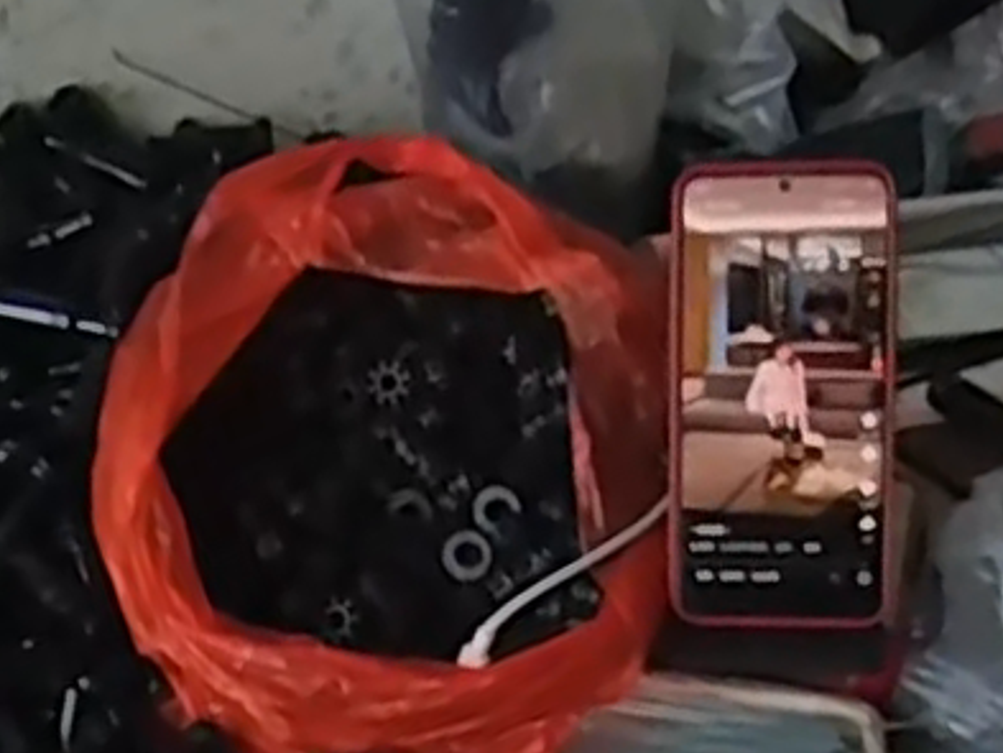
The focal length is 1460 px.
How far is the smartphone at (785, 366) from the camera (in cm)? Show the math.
Edge pixels: (785, 161), (785, 627)
True span across the view ~ 16.5 cm
Span in pixels = 627 - 161 = 466 px
Depth = focal length * true span / span in pixels = 1460 * 16.5 / 466 = 51.7 cm
